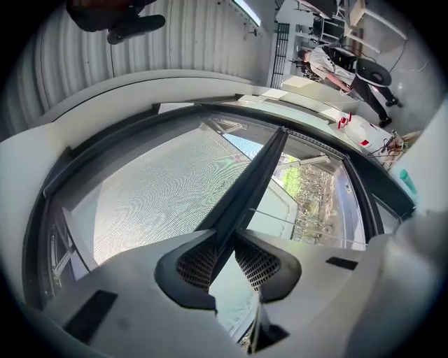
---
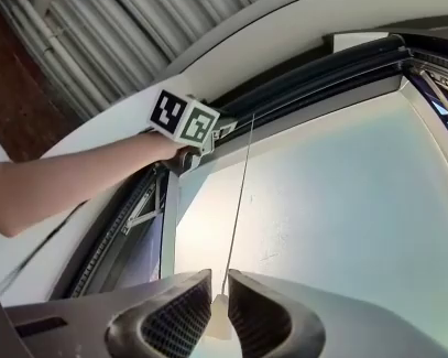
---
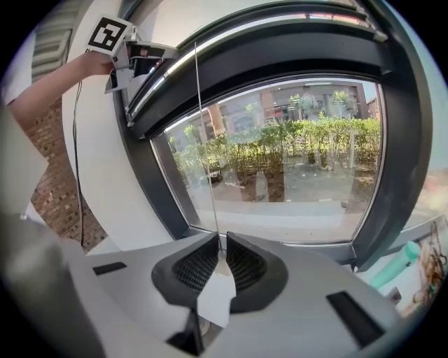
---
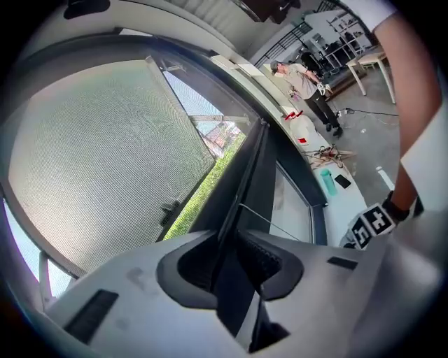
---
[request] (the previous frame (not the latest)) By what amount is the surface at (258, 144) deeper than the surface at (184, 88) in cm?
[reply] 10.6 cm.
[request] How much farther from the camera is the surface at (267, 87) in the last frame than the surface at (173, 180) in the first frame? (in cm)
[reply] 162.4 cm.
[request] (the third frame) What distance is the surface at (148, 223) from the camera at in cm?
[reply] 45.4 cm.
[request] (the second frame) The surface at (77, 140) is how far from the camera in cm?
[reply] 42.3 cm.
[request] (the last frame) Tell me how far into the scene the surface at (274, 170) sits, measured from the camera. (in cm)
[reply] 25.5 cm.
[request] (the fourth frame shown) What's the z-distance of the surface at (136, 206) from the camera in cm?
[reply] 31.5 cm.
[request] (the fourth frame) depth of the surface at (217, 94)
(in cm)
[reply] 39.6 cm.
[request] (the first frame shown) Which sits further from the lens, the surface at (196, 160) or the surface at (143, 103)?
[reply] The surface at (143, 103).
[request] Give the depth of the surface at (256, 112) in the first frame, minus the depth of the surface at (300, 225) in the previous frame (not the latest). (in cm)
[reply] 7.8 cm.
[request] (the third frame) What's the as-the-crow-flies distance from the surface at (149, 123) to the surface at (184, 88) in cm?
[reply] 19.5 cm.
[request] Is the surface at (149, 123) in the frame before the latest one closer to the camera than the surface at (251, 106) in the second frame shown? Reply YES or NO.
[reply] YES.
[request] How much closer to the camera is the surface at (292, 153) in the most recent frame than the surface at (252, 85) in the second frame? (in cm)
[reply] 63.6 cm.
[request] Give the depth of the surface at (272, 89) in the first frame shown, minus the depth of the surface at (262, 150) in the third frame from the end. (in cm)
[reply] 166.0 cm.
